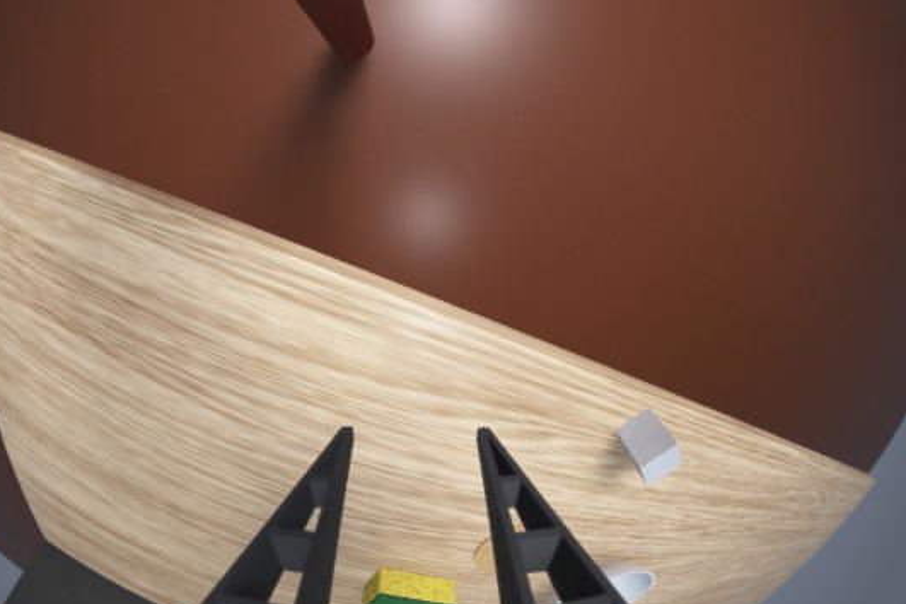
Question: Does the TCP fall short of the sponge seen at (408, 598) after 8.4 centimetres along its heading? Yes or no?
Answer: yes

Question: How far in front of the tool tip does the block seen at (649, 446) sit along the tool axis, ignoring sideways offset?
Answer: around 10.8 centimetres

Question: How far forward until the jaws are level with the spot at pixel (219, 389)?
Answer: around 13.6 centimetres

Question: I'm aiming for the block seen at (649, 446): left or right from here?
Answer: right

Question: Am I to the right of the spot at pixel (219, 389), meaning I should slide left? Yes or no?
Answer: yes

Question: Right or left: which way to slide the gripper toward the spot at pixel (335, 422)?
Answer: left

